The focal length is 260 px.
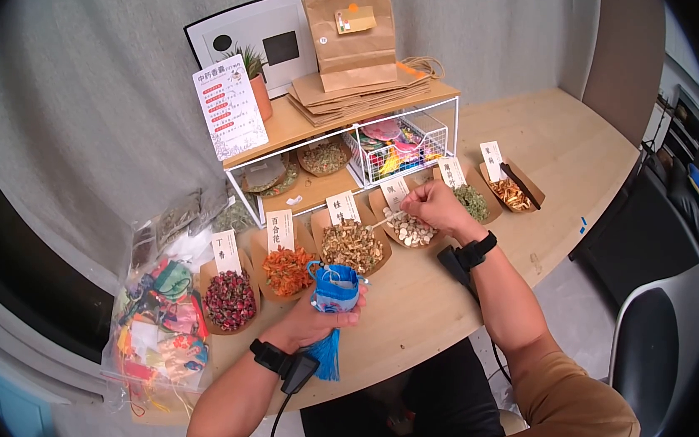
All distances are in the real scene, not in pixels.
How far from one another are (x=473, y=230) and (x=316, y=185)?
0.35m

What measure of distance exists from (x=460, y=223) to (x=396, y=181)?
0.21 m

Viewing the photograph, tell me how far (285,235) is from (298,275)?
96 millimetres

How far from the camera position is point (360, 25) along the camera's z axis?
0.36 m

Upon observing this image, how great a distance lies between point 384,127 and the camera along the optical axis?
0.60 meters

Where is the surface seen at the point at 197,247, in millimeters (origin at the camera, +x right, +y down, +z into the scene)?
(-344, 69, 507)

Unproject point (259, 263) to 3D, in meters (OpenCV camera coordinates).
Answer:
(-0.170, 0.086, 0.461)

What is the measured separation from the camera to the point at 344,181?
1.869 feet

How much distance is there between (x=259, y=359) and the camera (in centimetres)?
30.7

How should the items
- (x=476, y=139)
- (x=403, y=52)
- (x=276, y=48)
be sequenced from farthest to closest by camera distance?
(x=476, y=139) > (x=403, y=52) > (x=276, y=48)

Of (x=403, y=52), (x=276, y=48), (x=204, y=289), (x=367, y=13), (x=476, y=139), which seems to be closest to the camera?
(x=367, y=13)

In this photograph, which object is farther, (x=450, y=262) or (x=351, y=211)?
(x=351, y=211)

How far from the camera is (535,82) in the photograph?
795mm

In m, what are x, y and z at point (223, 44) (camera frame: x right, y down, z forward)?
(-0.259, -0.363, 0.393)

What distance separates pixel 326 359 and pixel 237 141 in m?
0.40

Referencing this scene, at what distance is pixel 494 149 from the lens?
54.7cm

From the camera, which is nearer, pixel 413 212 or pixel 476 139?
pixel 413 212

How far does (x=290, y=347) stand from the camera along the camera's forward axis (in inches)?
13.25

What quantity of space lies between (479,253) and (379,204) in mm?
240

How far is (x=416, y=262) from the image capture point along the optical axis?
1.488 feet

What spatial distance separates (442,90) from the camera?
0.48 metres

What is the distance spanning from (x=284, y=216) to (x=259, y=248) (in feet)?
0.28

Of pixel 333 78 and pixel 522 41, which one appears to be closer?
pixel 333 78
